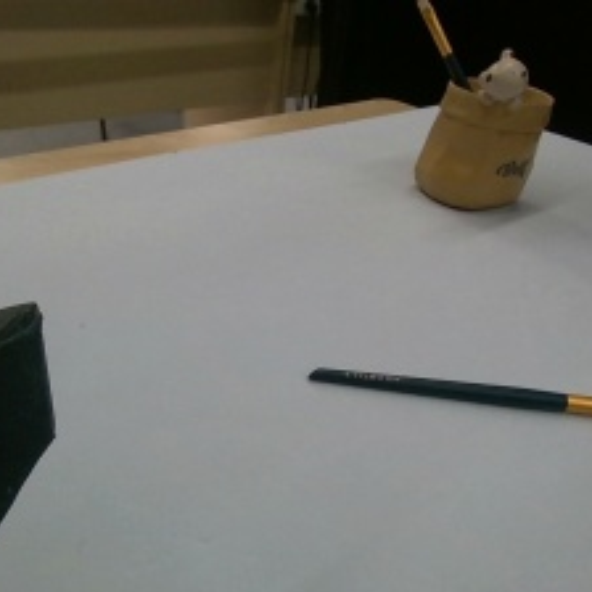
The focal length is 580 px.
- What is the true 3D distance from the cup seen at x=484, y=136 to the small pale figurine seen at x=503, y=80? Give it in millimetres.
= 38
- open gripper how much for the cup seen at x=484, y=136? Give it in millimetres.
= 73
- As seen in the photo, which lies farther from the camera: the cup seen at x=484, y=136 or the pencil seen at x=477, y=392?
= cup
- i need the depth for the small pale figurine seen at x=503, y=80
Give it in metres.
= 0.360
